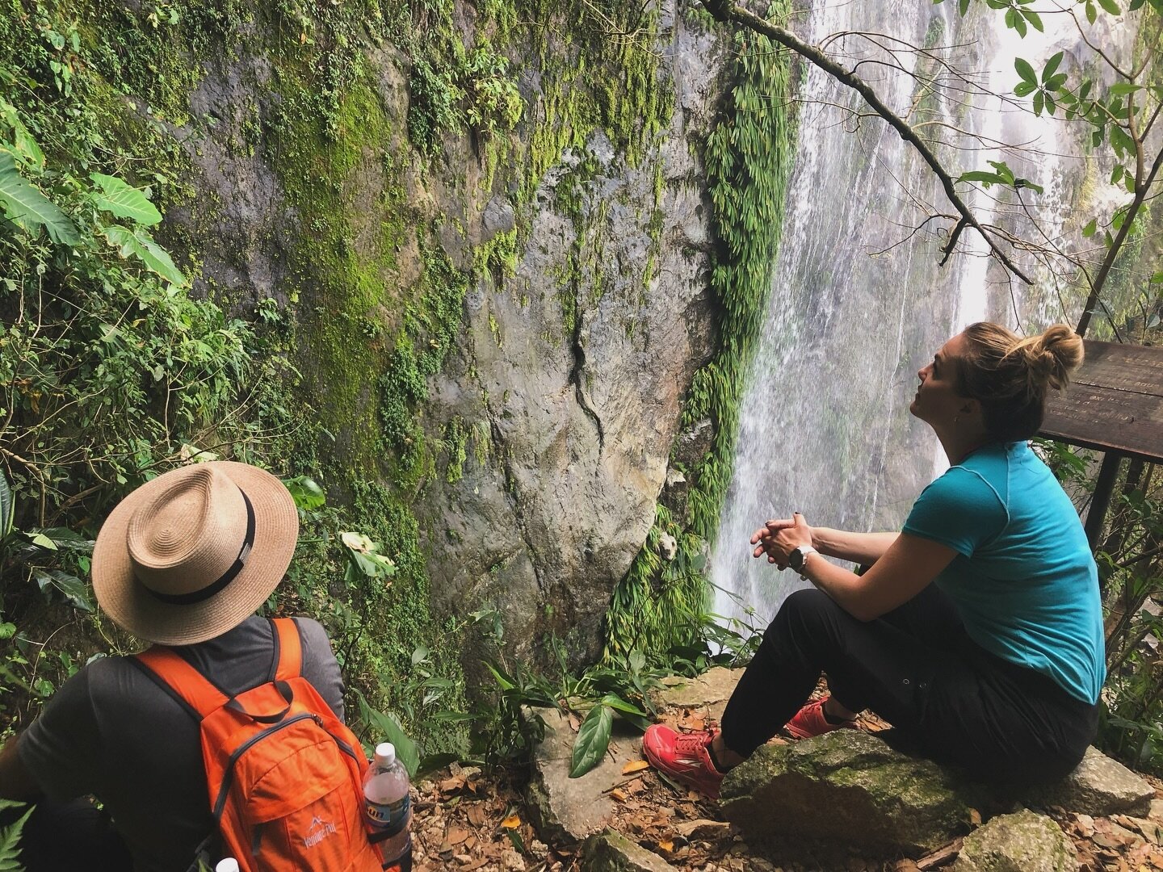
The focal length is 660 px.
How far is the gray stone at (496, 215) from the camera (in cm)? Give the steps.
Edge pixels: (492, 197), (492, 237)
True span ≈ 25.6 cm
Span in pixels = 237 − 197 = 40 px
Distance = focal length × true span / span in pixels = 660 × 25.6 / 40 = 422.4 cm
